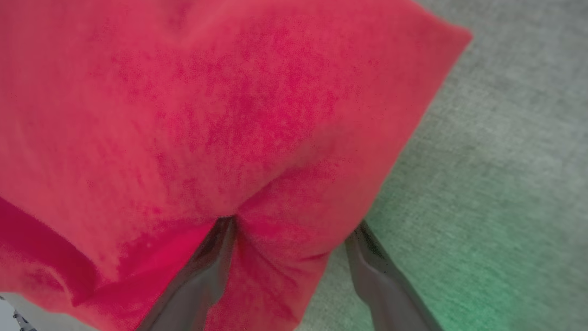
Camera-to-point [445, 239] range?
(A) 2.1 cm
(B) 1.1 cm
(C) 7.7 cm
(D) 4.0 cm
(C)
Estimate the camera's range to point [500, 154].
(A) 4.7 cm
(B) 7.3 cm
(B)
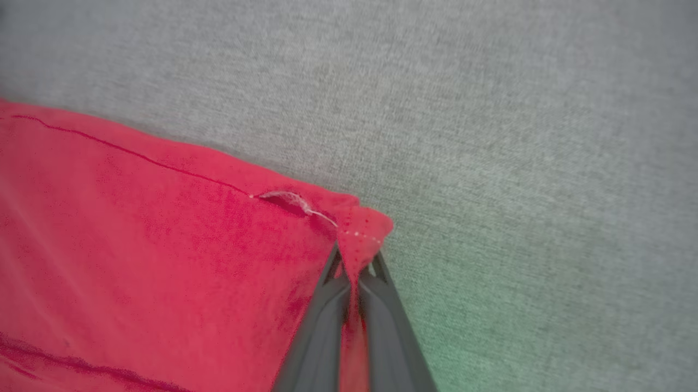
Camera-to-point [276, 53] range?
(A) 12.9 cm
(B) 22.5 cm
(A)
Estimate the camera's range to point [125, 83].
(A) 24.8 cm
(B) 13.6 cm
(B)
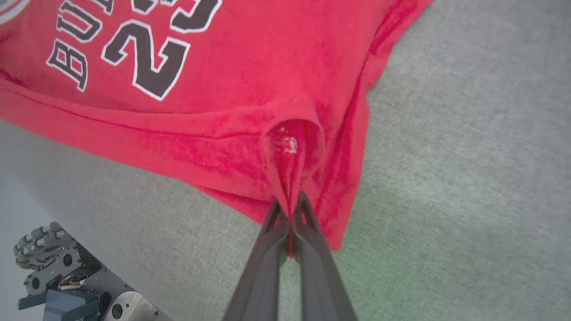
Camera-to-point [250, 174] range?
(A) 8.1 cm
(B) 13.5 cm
(B)
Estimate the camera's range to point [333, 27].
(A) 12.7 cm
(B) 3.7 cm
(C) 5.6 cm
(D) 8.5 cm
(A)
